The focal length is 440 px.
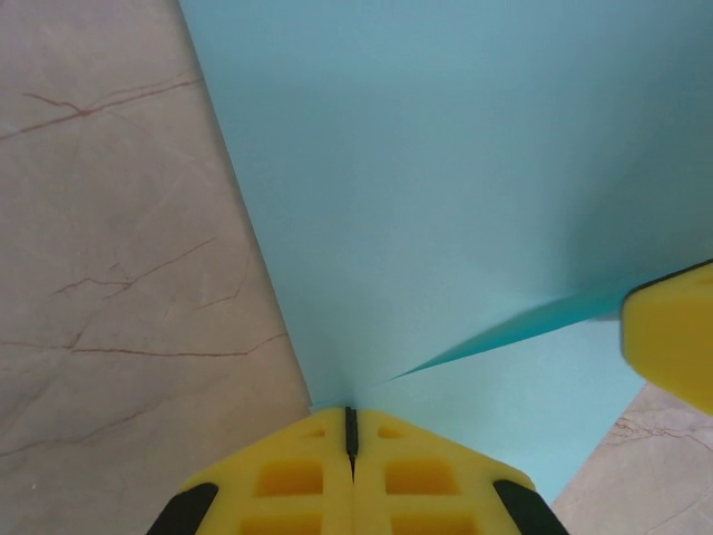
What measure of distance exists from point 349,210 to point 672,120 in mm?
99

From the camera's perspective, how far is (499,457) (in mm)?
117

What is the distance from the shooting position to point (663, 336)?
0.07 m

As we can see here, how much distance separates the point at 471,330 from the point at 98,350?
78mm

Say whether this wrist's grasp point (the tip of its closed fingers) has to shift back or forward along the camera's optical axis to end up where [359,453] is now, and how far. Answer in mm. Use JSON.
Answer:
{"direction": "back", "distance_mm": 22}

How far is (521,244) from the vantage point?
0.10 meters

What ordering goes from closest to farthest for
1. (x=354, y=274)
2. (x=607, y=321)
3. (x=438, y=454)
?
(x=438, y=454) → (x=354, y=274) → (x=607, y=321)

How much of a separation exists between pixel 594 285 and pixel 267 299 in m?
0.08

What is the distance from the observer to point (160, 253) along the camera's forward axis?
7.9 cm

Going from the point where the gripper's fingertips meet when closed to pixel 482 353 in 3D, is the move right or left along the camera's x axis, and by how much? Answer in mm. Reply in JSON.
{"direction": "right", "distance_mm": 32}

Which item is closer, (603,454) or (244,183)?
(244,183)

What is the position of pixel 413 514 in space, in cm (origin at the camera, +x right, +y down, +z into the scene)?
(0.8, 3.2, 5.7)

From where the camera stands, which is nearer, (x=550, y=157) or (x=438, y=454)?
(x=438, y=454)

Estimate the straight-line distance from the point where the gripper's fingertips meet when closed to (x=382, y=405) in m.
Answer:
0.01

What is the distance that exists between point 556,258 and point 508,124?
34 mm

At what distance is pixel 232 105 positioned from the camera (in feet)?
0.26

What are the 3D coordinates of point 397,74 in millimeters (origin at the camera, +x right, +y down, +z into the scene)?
(9, -38, 86)

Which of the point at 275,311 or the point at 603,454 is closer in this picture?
the point at 275,311

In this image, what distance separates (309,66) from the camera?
8.0 cm

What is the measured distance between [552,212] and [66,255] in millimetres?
102

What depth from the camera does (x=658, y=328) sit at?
2.88 inches

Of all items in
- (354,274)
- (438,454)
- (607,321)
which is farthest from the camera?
(607,321)

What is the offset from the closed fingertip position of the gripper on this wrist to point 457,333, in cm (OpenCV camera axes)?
(2.4, -2.0, 1.0)

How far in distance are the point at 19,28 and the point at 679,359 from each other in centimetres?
11.6

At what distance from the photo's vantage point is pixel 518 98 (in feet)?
0.32

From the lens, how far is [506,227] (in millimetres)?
101

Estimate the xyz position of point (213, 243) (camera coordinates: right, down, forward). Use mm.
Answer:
(-26, -5, 82)
